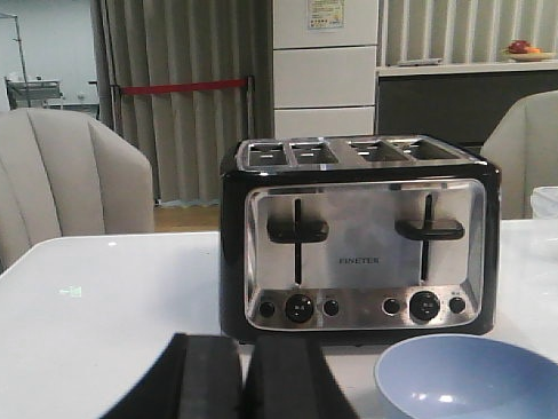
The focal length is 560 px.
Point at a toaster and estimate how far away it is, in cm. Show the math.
Position in the image: (358, 240)
Endpoints: (221, 239), (497, 239)
Span in the image = 497 - 221 = 276 px
Physical span ≈ 24.9 cm
Depth = focal length · physical span / span in the image = 560 · 24.9 / 276 = 50.5 cm
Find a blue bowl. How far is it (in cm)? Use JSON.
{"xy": [480, 406], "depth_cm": 43.0}
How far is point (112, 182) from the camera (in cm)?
162.2
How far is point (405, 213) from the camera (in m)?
0.501
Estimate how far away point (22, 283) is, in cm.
74.8
